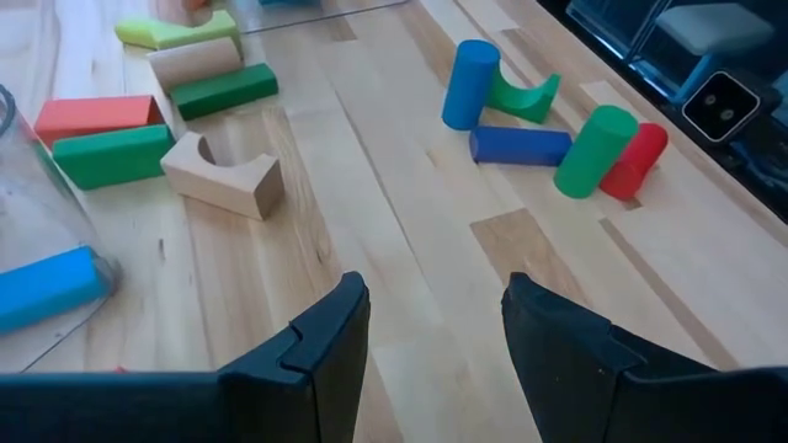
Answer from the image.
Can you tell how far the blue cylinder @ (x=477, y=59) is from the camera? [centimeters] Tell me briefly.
Seen from the camera, the blue cylinder @ (x=477, y=59) lies at a depth of 27cm.
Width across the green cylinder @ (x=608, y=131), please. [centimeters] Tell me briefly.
The estimated width of the green cylinder @ (x=608, y=131) is 3cm.
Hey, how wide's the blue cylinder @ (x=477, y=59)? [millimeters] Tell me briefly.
The true width of the blue cylinder @ (x=477, y=59) is 29mm.
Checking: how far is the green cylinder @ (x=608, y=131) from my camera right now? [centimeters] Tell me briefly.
The green cylinder @ (x=608, y=131) appears at a camera distance of 24cm.
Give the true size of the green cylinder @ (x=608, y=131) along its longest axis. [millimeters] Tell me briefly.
From one end to the other, the green cylinder @ (x=608, y=131) is roughly 65mm.
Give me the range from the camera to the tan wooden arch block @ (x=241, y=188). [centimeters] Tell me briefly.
The camera is separated from the tan wooden arch block @ (x=241, y=188) by 22cm.
